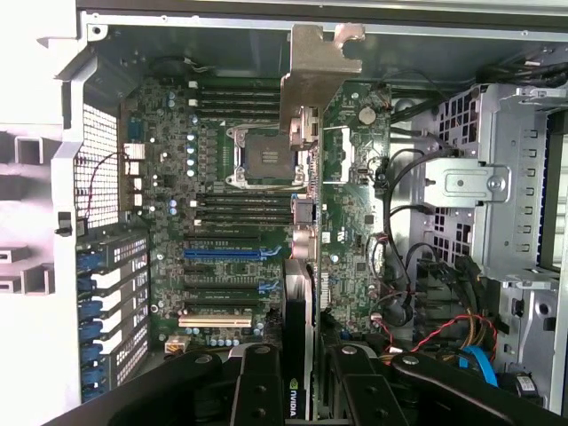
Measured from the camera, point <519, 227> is 34.8 cm away.
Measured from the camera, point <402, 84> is 41.5 cm away.
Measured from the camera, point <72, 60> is 26.0 cm away.
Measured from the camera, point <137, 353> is 38.2 cm away.
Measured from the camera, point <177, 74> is 39.5 cm away.
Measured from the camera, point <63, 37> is 25.5 cm away.
